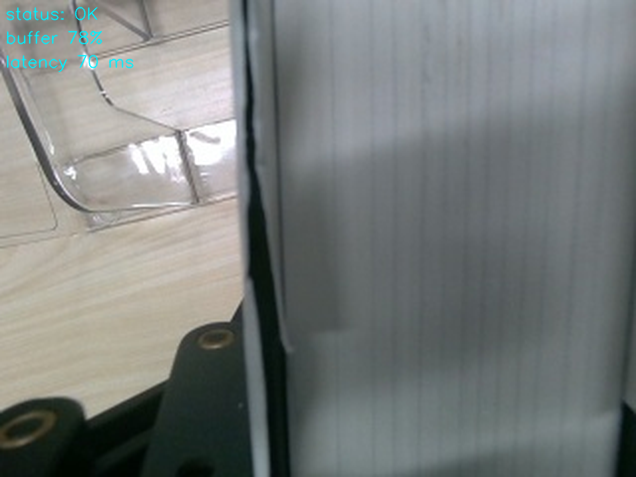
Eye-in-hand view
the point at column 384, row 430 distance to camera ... 6.1 centimetres
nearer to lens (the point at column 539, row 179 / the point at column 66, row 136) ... the point at column 539, row 179
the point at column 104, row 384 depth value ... 30.0 centimetres
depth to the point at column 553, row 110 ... 5.2 centimetres
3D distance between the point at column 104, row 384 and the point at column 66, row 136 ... 16.2 centimetres
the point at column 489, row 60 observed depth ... 5.2 centimetres
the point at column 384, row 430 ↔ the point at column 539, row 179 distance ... 4.1 centimetres
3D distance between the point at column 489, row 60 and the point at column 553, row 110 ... 1.0 centimetres
